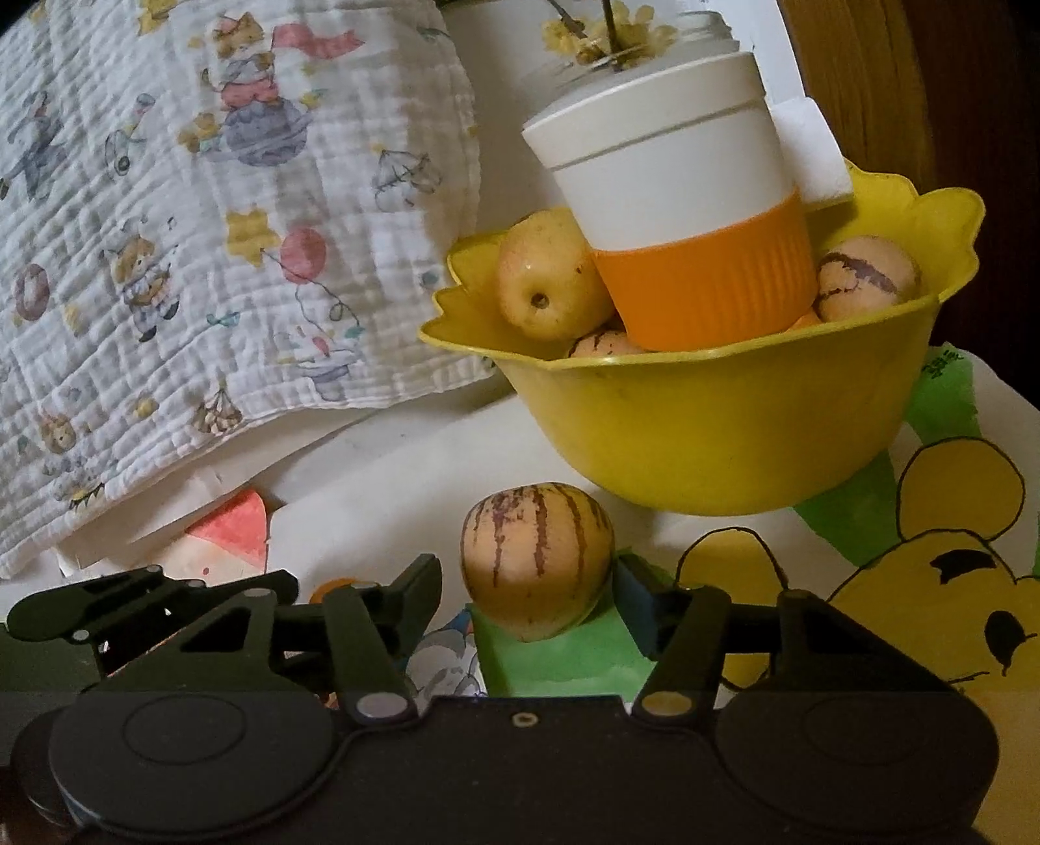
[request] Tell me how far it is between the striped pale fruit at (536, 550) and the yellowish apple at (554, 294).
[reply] roughly 0.099 m
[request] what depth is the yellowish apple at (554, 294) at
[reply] roughly 0.183 m
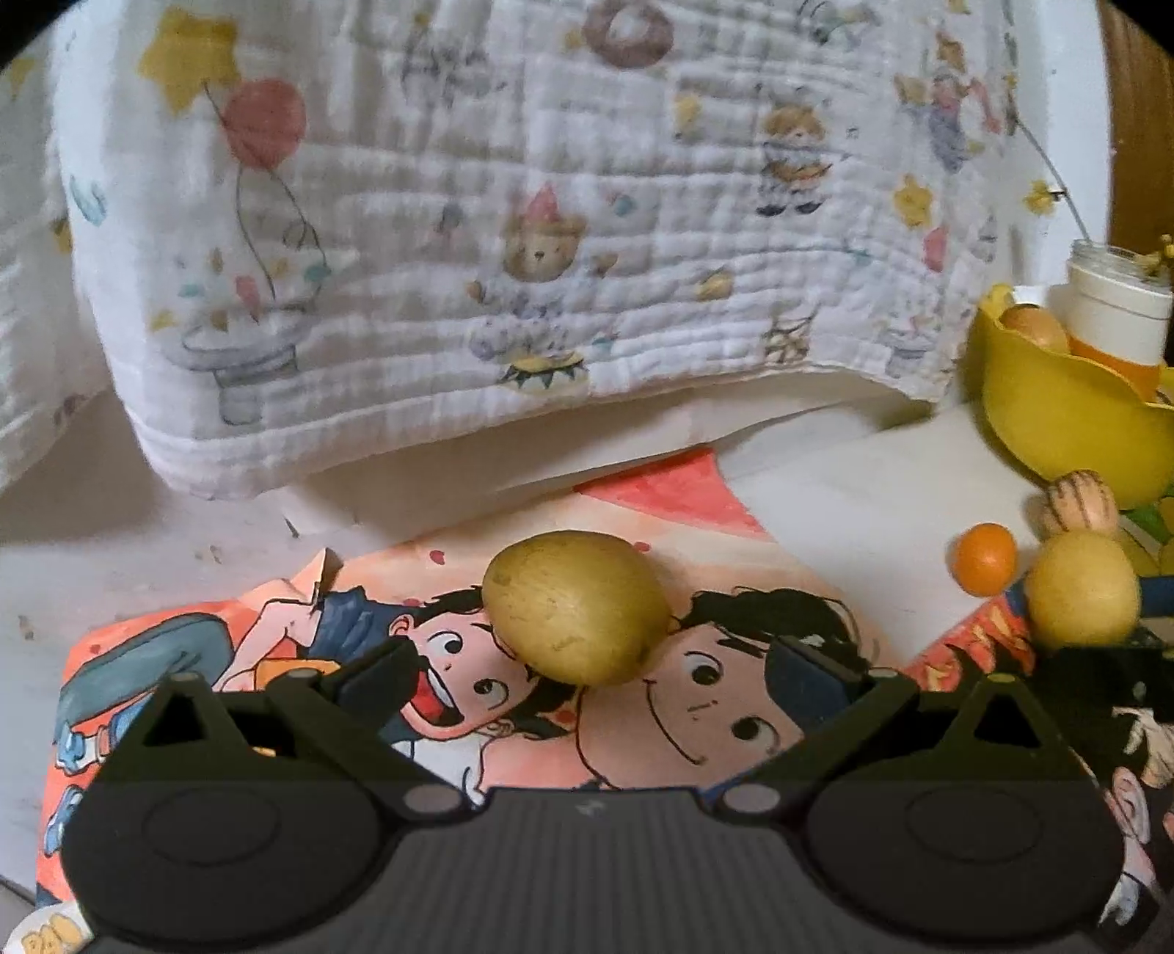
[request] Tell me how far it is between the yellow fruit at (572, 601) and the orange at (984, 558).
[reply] roughly 0.188 m
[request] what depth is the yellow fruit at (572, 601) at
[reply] roughly 0.172 m
